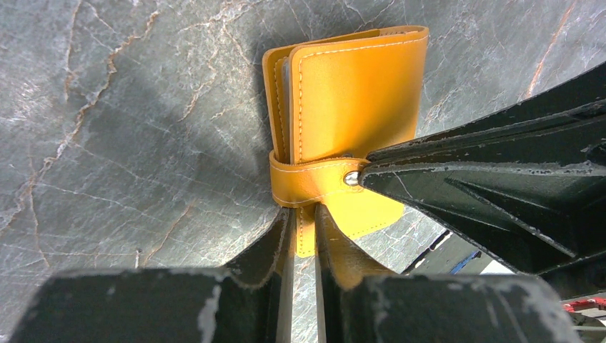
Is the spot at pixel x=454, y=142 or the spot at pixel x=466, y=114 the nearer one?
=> The spot at pixel x=454, y=142
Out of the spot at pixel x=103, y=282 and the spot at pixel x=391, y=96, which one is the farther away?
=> The spot at pixel x=391, y=96
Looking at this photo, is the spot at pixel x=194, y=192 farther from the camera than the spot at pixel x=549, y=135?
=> Yes
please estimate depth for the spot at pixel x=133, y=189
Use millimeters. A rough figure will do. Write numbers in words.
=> One hundred thirteen millimetres
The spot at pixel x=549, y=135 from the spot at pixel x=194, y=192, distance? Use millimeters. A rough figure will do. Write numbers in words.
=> One hundred twenty-five millimetres
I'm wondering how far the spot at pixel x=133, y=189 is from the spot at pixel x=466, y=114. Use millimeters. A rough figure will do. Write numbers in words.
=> One hundred ninety-five millimetres
